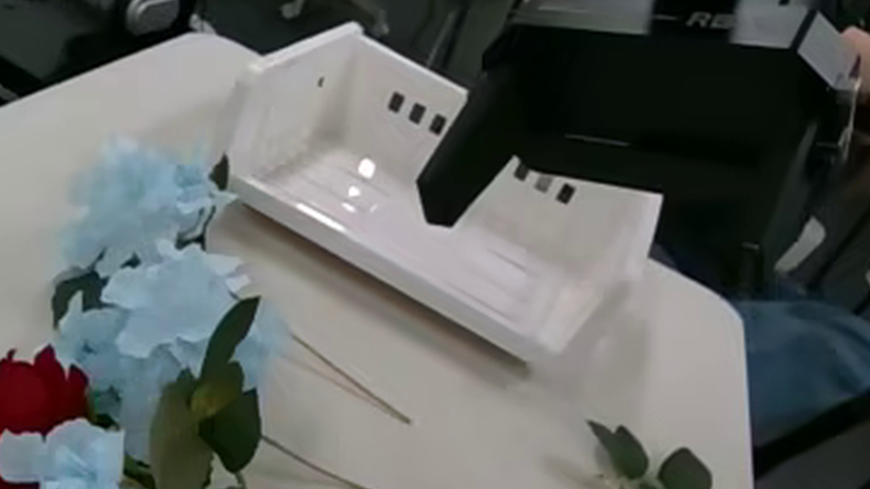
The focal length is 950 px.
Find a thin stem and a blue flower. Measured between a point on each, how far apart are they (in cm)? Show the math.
Thin stem: at (289, 451), depth ≈ 62.2 cm
Blue flower: at (127, 199), depth ≈ 62.1 cm
Gap in the image plane ≈ 19.6 cm
Depth gap = 62.2 - 62.1 = 0.1 cm
Straight-line distance = √(gap in the image plane² + depth gap²) = √(19.6² + 0.1²) = 19.6 cm
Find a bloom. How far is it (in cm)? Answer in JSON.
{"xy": [39, 393], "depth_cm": 47.4}
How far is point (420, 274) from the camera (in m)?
0.780
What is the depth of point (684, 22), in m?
0.287
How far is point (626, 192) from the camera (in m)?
0.932
